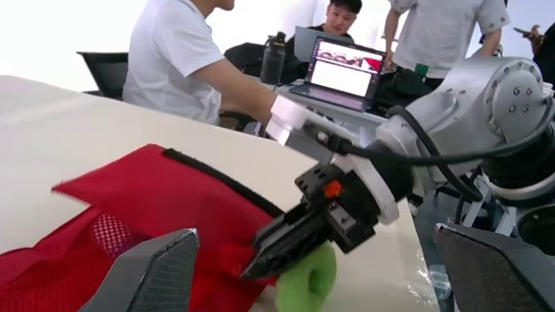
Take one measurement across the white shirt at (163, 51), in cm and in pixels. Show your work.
True span ≈ 22.9 cm
Edge pixels: (130, 47), (218, 60)
Span in the image = sqrt((218 - 130)^2 + (60 - 47)^2) = 89 px
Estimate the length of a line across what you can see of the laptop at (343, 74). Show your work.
True span ≈ 25.6 cm
Edge pixels: (310, 65), (377, 83)
Span in the image = sqrt((377 - 310)^2 + (83 - 65)^2) = 69 px
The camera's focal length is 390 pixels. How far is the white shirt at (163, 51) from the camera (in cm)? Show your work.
Depth = focal length * true span / span in the image = 390 * 22.9 / 89 = 100.3 cm
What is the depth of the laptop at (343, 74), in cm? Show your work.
Depth = focal length * true span / span in the image = 390 * 25.6 / 69 = 144.7 cm
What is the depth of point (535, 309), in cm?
6.4
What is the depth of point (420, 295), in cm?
36.5
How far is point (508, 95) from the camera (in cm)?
26.1
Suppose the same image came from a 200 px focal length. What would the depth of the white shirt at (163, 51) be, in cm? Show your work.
Depth = focal length * true span / span in the image = 200 * 22.9 / 89 = 51.5 cm
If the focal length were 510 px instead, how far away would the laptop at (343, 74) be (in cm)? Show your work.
Depth = focal length * true span / span in the image = 510 * 25.6 / 69 = 189.2 cm
